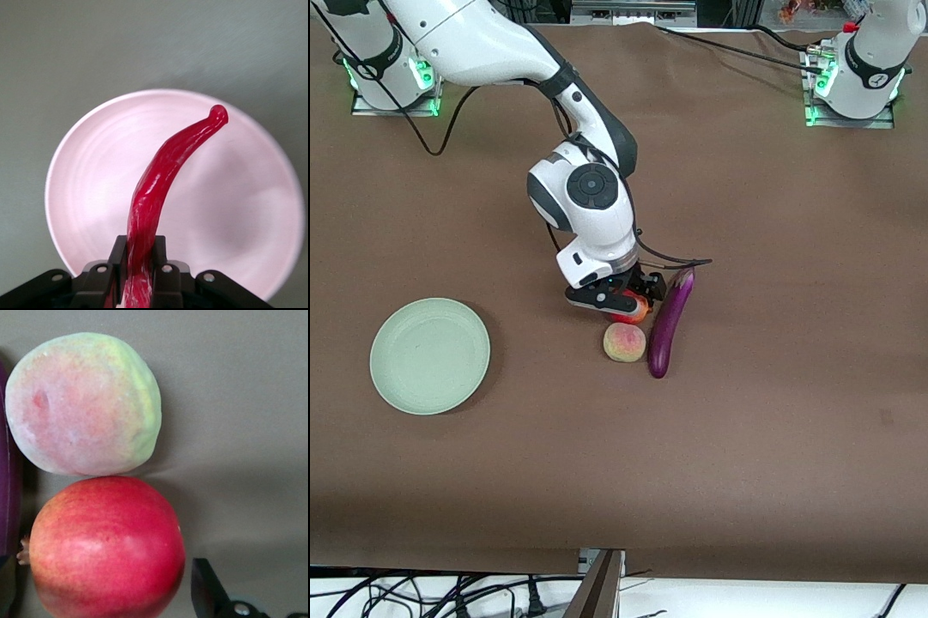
What's the distance between the spot at <47, 499> and the peach seen at <81, 406> in cm? A rough figure will do. Format: JSON
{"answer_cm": 10}

What's the distance between the red fruit seen at <104, 550> and the spot at <149, 555> in cm? A rough figure will do. Format: JSON
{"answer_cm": 2}

What's the distance between the spot at <61, 453> and the spot at <211, 433> in cm? A rough figure will do. Format: JSON
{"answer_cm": 9}

What's the distance between the spot at <248, 467> and the spot at <60, 459> in cm? A rough figure will do. Format: JSON
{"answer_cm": 11}

Which of the peach seen at <81, 406> and the spot at <47, 499> is at the greater distance from the camera? Format: JSON
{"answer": "spot at <47, 499>"}

Let me know the depth of the spot at <60, 459>. [cm] A rough figure will do. Format: JSON
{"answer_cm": 13}

The red fruit seen at <104, 550> or the spot at <248, 467>, farther from camera? Format: JSON
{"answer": "spot at <248, 467>"}

Estimate how far from the lens the spot at <61, 453> is. [cm] A rough figure will do. Format: JSON
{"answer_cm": 13}

